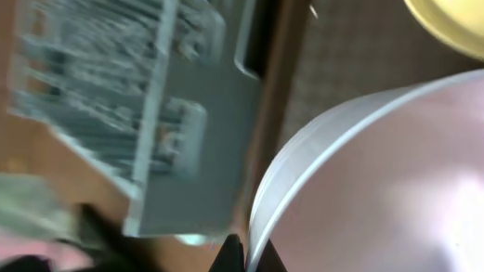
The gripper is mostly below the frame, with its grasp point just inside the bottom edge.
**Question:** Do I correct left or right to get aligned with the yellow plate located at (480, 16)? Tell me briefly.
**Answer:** Hmm, right.

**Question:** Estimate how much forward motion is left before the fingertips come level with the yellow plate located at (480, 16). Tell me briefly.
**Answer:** Close to 106 mm.

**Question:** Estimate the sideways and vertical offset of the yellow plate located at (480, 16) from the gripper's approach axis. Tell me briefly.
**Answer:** Go 129 mm to the right and 69 mm up.

